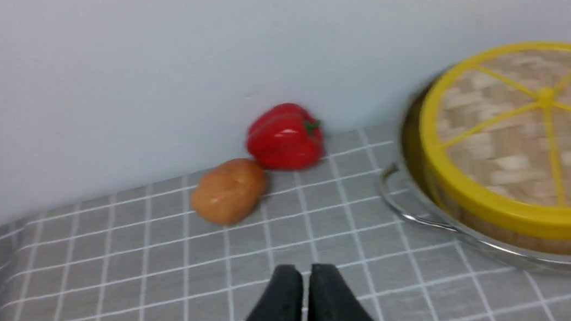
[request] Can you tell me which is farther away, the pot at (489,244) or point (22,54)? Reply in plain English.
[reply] Looks like point (22,54).
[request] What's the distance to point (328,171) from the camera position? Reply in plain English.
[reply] It's roughly 58.0 centimetres from the lens.
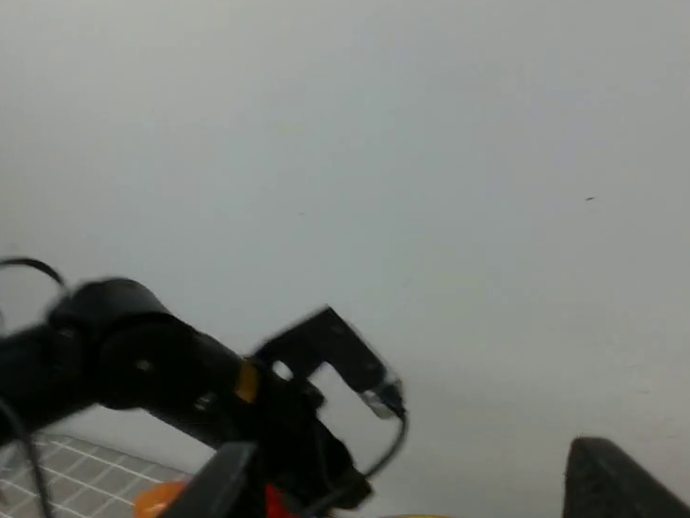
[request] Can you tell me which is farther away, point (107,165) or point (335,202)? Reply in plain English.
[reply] Looks like point (107,165).
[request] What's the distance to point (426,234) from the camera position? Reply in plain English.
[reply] It's roughly 70.1 centimetres from the lens.
